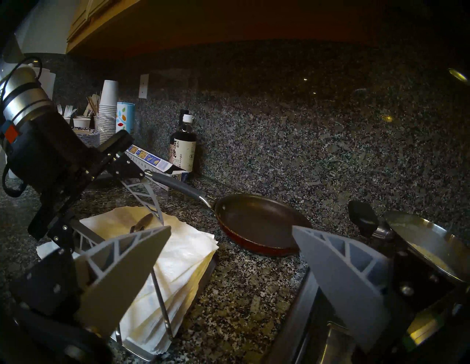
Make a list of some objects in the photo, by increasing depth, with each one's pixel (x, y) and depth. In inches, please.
1. black frying pan: [260, 224], 15.5 in
2. white cardboard box: [145, 160], 20.3 in
3. dark sauce bottle: [183, 141], 20.9 in
4. blue patterned paper cup: [125, 117], 24.1 in
5. white cup stack: [107, 109], 26.9 in
6. white wall outlet: [143, 90], 30.8 in
7. white plastic fork: [68, 111], 31.5 in

